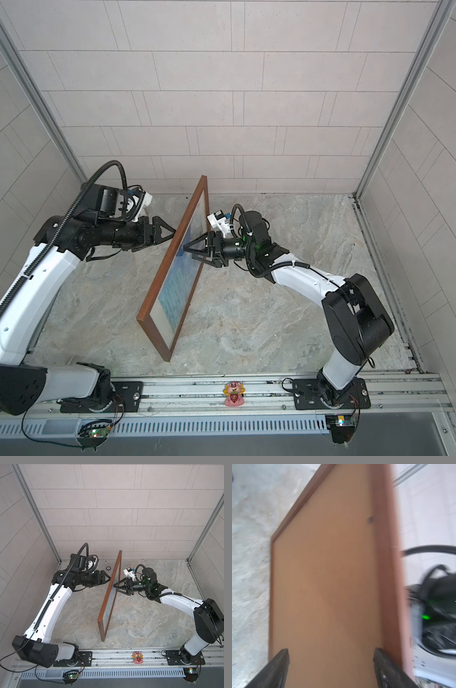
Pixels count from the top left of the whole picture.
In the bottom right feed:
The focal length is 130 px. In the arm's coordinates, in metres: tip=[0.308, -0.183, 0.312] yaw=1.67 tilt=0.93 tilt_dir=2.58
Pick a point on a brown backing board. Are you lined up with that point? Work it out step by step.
Brown backing board: at (329, 580)
Where the gripper would land if lowered straight down: (256, 624)
Gap right in the picture ~ 0.029 m
Gap up in the picture ~ 0.064 m
Picture right, in the arm's axes = (cos(yaw), sin(yaw)) = (cos(1.67), sin(1.67)) = (-0.099, 0.995)
Picture up, in the arm's axes = (-sin(yaw), cos(yaw)) = (-0.995, -0.099)
Move = gap right * picture right + gap up * picture up = 0.029 * (-0.099, 0.995) + 0.064 * (-0.995, -0.099) = (-0.067, 0.023) m
Target = tip + move = (0.308, -0.183) + (-0.067, 0.023) = (0.241, -0.160) m
Length of the move = sqrt((-0.067)**2 + 0.023**2) = 0.071 m
Lined up (within 0.02 m)? 0.071 >= 0.02, so no
